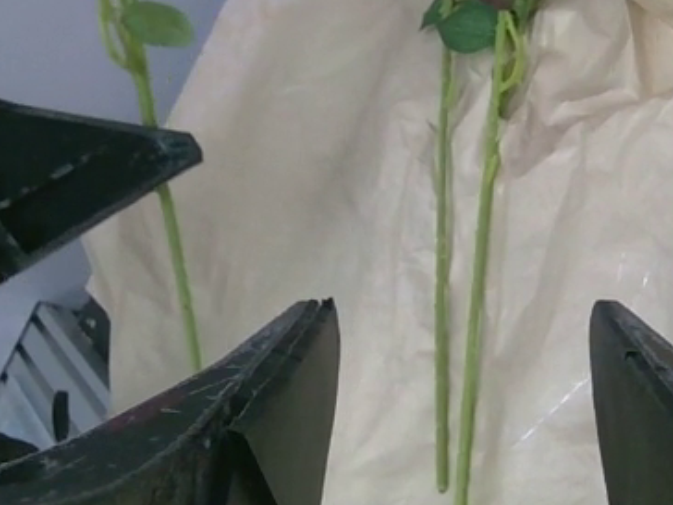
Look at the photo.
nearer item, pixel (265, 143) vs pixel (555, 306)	Pixel (555, 306)
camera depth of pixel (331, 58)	57 cm
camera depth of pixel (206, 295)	59 cm
